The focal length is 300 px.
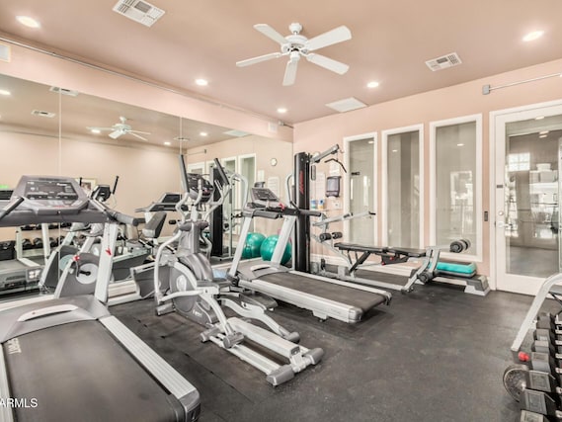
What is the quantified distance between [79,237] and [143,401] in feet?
11.9

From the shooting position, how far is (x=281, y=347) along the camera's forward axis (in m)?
2.30

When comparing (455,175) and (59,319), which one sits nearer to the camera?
(59,319)

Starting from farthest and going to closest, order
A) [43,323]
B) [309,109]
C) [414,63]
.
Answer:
[309,109], [414,63], [43,323]

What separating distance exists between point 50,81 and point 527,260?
6.65 m

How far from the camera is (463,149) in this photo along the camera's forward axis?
15.8 ft

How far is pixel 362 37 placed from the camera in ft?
11.0

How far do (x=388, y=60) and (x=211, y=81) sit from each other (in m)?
2.52

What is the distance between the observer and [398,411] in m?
1.83

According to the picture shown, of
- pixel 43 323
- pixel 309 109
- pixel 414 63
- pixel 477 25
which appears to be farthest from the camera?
pixel 309 109

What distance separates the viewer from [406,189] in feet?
18.1

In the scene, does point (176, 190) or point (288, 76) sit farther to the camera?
point (176, 190)

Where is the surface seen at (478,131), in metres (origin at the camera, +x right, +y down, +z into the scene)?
(2.97, -1.19, 4.52)

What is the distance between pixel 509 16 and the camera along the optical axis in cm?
293

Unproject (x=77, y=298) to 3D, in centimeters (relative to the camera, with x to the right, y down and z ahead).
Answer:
(-180, 78, 270)

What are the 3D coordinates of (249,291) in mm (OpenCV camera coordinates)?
(-428, 1088, 4117)

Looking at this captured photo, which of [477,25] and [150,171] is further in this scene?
[150,171]

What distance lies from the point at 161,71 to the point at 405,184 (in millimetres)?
4414

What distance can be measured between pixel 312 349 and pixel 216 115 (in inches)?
169

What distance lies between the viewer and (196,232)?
323 cm

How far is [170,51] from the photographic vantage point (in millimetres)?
3674

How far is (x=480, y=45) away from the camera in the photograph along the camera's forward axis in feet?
11.5

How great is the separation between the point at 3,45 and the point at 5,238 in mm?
2189
